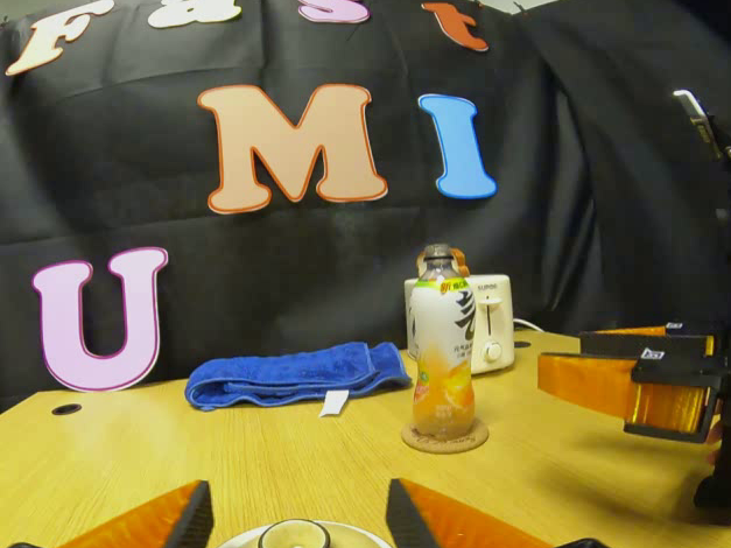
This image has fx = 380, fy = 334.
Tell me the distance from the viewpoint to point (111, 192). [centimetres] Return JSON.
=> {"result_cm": 59.8}
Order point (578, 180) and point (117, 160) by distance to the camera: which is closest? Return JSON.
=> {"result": "point (117, 160)"}
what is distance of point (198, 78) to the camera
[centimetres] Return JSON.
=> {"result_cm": 65.4}
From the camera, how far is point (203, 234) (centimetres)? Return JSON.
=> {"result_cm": 65.7}
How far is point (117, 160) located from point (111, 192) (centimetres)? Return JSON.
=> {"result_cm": 8.0}
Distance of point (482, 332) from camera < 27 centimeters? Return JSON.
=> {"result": false}
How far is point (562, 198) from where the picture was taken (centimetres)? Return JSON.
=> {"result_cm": 77.2}
